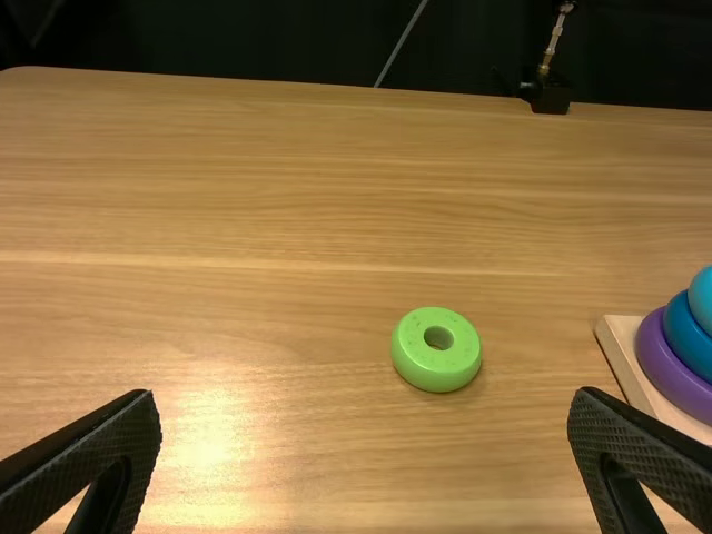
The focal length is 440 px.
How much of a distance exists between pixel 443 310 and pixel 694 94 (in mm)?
722

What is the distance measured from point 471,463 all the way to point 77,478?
0.634 ft

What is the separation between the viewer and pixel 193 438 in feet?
0.70

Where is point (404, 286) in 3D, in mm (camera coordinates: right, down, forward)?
(31, 15, 304)

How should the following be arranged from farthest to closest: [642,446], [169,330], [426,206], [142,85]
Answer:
[142,85] > [426,206] > [169,330] > [642,446]

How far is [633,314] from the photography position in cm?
30.1

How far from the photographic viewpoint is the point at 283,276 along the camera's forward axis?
30.2cm

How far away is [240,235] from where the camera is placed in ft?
1.09

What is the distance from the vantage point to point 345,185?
0.40 m

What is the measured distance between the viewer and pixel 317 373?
9.70 inches

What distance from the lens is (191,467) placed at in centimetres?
20.3

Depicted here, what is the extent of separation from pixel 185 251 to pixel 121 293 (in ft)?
0.17

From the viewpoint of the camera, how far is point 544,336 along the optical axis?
0.918 feet

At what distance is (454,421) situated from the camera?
231 millimetres

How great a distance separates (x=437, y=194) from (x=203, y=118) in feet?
0.89

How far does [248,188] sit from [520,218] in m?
0.24

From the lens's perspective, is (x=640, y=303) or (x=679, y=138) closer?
(x=640, y=303)

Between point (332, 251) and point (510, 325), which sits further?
point (332, 251)

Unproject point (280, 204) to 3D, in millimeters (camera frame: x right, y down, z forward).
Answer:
(-66, -51, 365)

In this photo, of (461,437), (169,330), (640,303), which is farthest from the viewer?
(640,303)

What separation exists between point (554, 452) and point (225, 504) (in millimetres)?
163

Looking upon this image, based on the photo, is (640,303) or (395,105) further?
(395,105)

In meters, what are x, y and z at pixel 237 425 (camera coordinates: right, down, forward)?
(-0.062, 0.081, 0.220)
